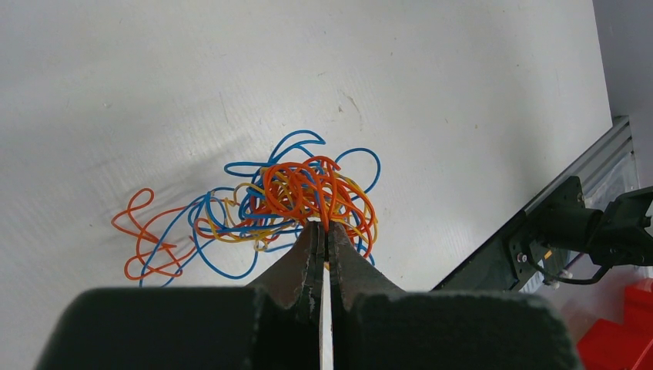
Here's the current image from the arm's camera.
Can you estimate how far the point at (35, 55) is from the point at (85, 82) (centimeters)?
2.8 cm
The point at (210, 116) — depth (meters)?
0.268 m
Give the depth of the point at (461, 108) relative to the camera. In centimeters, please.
40.1 cm
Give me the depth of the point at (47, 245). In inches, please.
8.8 in
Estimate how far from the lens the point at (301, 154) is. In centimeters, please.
30.7 cm
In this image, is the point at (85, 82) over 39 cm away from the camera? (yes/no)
no
